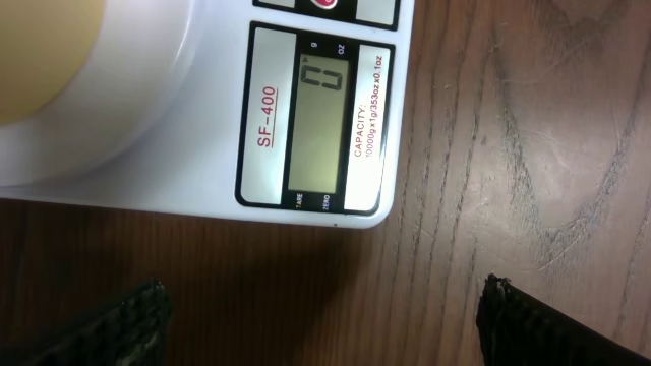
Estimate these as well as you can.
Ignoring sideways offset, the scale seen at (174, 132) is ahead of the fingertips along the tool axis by 5cm.
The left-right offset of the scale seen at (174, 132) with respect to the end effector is 6cm to the left.
